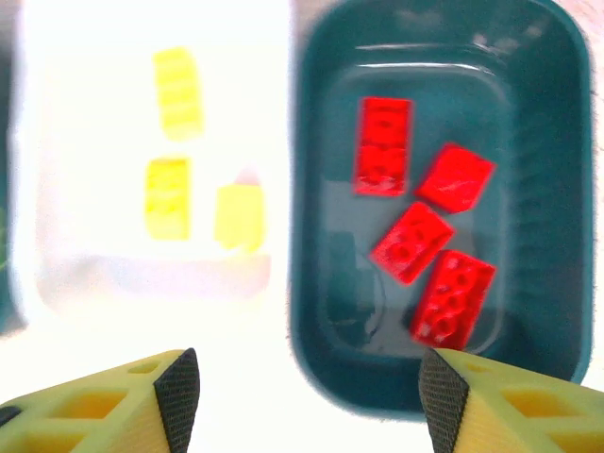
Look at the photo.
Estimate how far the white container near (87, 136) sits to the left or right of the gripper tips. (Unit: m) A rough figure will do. Around 0.17 m left.
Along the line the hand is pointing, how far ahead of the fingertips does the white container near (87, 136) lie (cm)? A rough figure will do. Around 21 cm forward.
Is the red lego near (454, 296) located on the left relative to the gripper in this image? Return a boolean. False
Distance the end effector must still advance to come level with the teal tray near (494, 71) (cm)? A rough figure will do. That'd be 21 cm.
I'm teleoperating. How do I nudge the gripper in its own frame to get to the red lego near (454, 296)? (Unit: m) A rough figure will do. It's 0.10 m right, 0.07 m down and 0.13 m forward in the gripper's frame.
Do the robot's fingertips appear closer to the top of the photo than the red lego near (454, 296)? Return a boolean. False.
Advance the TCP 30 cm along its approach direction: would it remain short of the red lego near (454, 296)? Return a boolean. False
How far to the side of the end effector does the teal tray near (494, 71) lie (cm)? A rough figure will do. 13 cm right, more or less.
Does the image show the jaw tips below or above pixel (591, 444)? In the image, the jaw tips are above pixel (591, 444).
